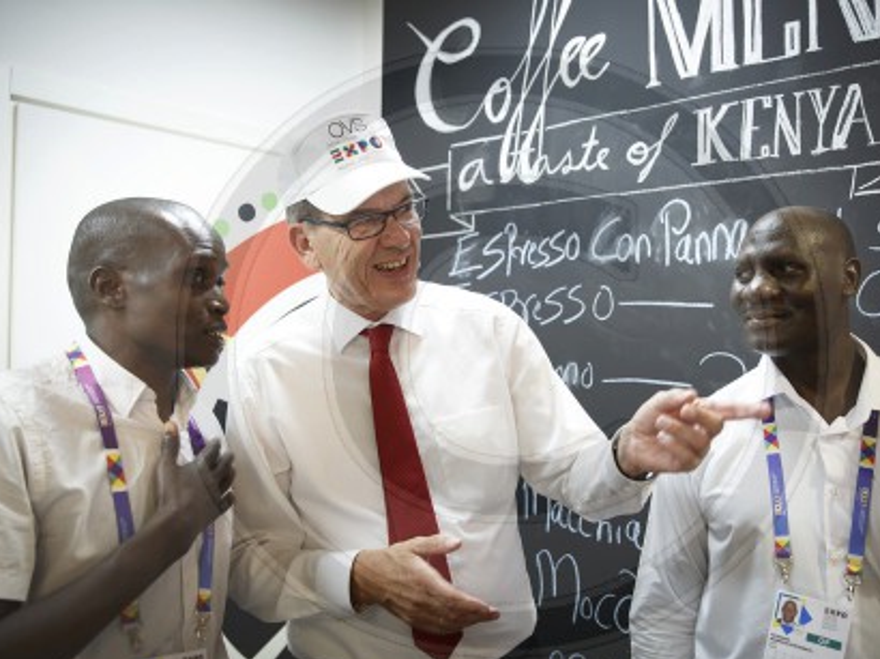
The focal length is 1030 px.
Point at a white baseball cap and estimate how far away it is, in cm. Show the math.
Location: (348, 164)
Endpoints: (292, 187), (393, 144)
Size in pixels = √((393 - 292)² + (187 - 144)²) = 110 px
Actual size ≈ 15.1 cm
Distance = focal length × actual size / size in pixels = 1030 × 15.1 / 110 = 141.4 cm
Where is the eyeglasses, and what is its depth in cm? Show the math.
Location: (376, 220)
Endpoints: (303, 222), (426, 211)
Size in pixels = √((426 - 303)² + (222 - 211)²) = 123 px
Actual size ≈ 17.2 cm
Distance = focal length × actual size / size in pixels = 1030 × 17.2 / 123 = 144.0 cm
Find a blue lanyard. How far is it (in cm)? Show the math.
Location: (127, 509)
Endpoints: (76, 346), (200, 640)
Size in pixels = √((200 - 76)² + (640 - 346)²) = 319 px
Actual size ≈ 43.6 cm
Distance = focal length × actual size / size in pixels = 1030 × 43.6 / 319 = 140.8 cm
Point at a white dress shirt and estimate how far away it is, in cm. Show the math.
Location: (462, 462)
Endpoints: (235, 548), (569, 393)
Size in pixels = √((569 - 235)² + (548 - 393)²) = 368 px
Actual size ≈ 54.5 cm
Distance = focal length × actual size / size in pixels = 1030 × 54.5 / 368 = 152.5 cm
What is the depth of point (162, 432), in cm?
146.0
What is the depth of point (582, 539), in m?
2.040
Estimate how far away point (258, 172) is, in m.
1.398
